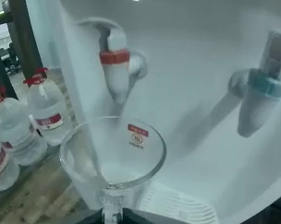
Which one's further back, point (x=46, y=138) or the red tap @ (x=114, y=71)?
point (x=46, y=138)
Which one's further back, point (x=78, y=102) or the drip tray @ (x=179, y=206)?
the drip tray @ (x=179, y=206)
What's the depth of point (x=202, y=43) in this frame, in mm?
Point (x=202, y=43) sits about 105 millimetres away.
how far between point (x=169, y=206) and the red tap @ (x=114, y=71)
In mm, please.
Roughly 236 millimetres.
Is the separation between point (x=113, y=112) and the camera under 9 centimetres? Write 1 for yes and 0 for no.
0
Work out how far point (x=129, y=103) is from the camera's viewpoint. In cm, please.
That's 17.4 centimetres.
